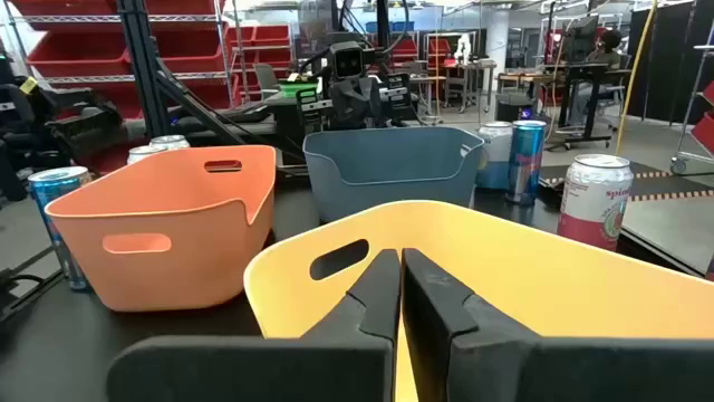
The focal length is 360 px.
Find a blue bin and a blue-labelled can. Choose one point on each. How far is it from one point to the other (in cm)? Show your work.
Blue bin: pixel (377, 166), depth ~ 69.9 cm
Blue-labelled can: pixel (529, 128), depth ~ 59.2 cm
Gap in the image plane ~ 25.0 cm
Depth gap = 69.9 - 59.2 = 10.7 cm
Total distance = sqrt(gap in the image plane**2 + depth gap**2) = sqrt(25.0**2 + 10.7**2) = 27.2 cm
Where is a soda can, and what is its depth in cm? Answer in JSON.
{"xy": [598, 178], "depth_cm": 40.4}
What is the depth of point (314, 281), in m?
0.273
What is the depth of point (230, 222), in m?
0.338
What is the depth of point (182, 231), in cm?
31.6
